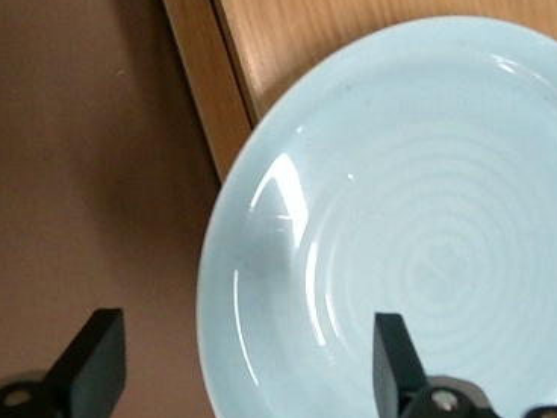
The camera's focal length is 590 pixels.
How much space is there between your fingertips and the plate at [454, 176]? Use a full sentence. The distance separating the plate at [454, 176] from the fingertips is 0.096 meters.
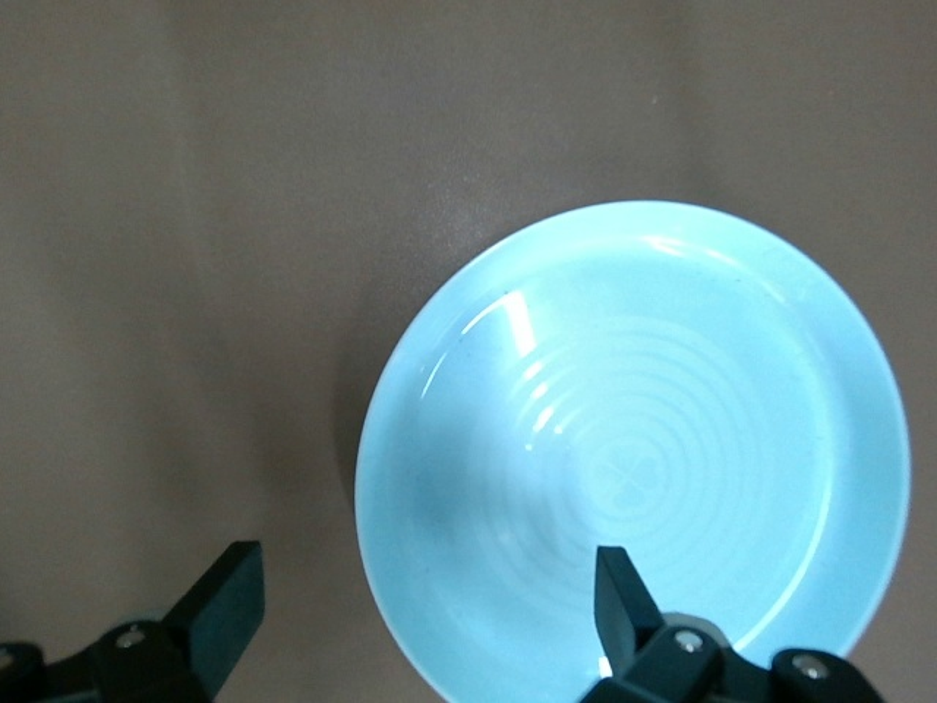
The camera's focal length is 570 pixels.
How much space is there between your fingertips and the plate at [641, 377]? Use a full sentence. The distance separating the plate at [641, 377] from the fingertips is 0.096 meters.
